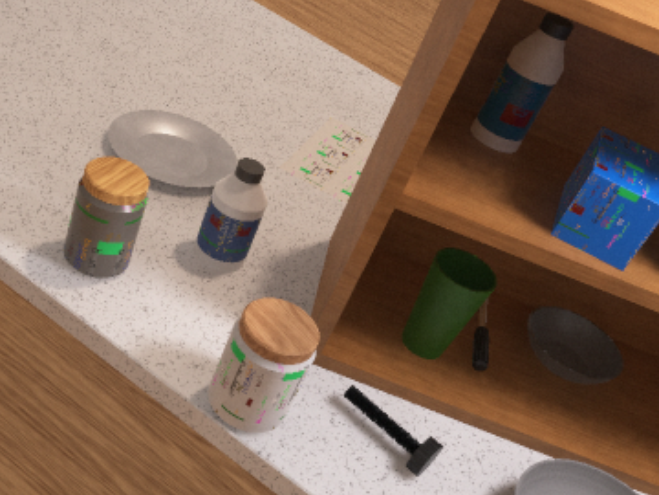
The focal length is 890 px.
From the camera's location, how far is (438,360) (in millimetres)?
978

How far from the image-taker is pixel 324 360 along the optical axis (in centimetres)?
91.9

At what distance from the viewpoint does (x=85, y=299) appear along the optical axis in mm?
873

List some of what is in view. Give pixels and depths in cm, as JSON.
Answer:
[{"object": "bowl", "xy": [573, 345], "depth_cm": 108.4}, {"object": "jar", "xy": [264, 365], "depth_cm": 76.3}, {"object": "box", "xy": [614, 198], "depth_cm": 80.3}, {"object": "cup", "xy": [447, 301], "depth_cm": 91.8}]

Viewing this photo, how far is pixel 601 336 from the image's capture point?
1.079 meters

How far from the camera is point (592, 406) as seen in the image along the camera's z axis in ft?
3.331

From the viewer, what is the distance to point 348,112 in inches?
55.77

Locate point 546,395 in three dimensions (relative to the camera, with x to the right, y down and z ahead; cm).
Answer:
(23.9, 16.4, 100.0)

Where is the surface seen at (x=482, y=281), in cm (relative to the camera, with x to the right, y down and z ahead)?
(16.1, 3.6, 95.5)

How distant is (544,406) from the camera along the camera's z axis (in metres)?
0.984

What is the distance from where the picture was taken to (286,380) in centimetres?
77.5
